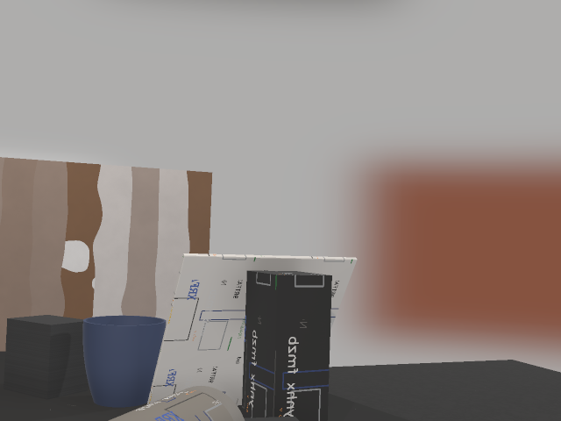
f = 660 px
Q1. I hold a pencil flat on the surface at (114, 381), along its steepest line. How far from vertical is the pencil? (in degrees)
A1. 13°

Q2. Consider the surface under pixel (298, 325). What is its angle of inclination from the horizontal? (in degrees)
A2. 90°

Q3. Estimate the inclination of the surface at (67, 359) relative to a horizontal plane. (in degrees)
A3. 90°

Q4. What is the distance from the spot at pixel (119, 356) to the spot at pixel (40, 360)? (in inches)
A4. 3.9 in

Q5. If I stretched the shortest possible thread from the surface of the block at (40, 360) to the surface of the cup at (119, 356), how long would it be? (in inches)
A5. 0.7 in

